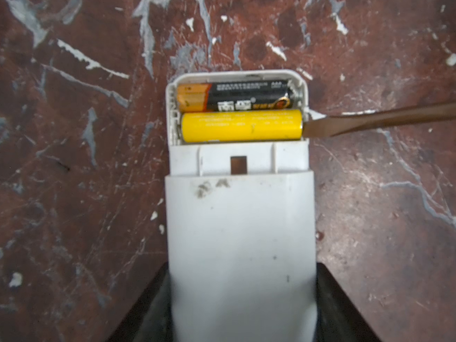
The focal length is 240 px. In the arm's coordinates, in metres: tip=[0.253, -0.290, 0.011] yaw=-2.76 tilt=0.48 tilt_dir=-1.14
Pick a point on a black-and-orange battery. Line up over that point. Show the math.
Black-and-orange battery: at (235, 97)
Going straight down, the gripper lands at: (246, 279)
Error right in the image ≈ -0.003 m
Error up in the image ≈ 0.067 m
Image right, in the arm's axes = (cos(yaw), sin(yaw)) = (cos(-2.76), sin(-2.76)) = (-0.928, -0.372)
Image up, in the arm's axes = (-sin(yaw), cos(yaw)) = (0.372, -0.928)
Move = error right × image right + error up × image up = -0.003 × (-0.928, -0.372) + 0.067 × (0.372, -0.928) = (0.028, -0.061) m
Goal = tip + move = (0.253, -0.290) + (0.028, -0.061) = (0.281, -0.351) m
Length of the move = √(0.028² + (-0.061)²) = 0.067 m
Lined up before the move (within 0.02 m)? 0.067 ≥ 0.02, so no
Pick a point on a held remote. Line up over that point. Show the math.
Held remote: at (240, 235)
Going straight down, the gripper lands at: (246, 279)
Error right in the image ≈ -0.002 m
Error up in the image ≈ 0.021 m
Image right, in the arm's axes = (cos(yaw), sin(yaw)) = (cos(-2.76), sin(-2.76)) = (-0.928, -0.372)
Image up, in the arm's axes = (-sin(yaw), cos(yaw)) = (0.372, -0.928)
Move = error right × image right + error up × image up = -0.002 × (-0.928, -0.372) + 0.021 × (0.372, -0.928) = (0.010, -0.019) m
Goal = tip + move = (0.253, -0.290) + (0.010, -0.019) = (0.263, -0.309) m
Length of the move = √(0.010² + (-0.019)²) = 0.021 m
Lined up before the move (within 0.02 m)? 0.021 ≥ 0.02, so no
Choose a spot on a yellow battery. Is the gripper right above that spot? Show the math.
Yellow battery: at (242, 126)
Going straight down, the gripper lands at: (246, 279)
Error right in the image ≈ -0.001 m
Error up in the image ≈ 0.056 m
Image right, in the arm's axes = (cos(yaw), sin(yaw)) = (cos(-2.76), sin(-2.76)) = (-0.928, -0.372)
Image up, in the arm's axes = (-sin(yaw), cos(yaw)) = (0.372, -0.928)
Move = error right × image right + error up × image up = -0.001 × (-0.928, -0.372) + 0.056 × (0.372, -0.928) = (0.022, -0.052) m
Goal = tip + move = (0.253, -0.290) + (0.022, -0.052) = (0.275, -0.342) m
Length of the move = √(0.022² + (-0.052)²) = 0.056 m
Lined up (within 0.02 m)? 0.056 ≥ 0.02, so no
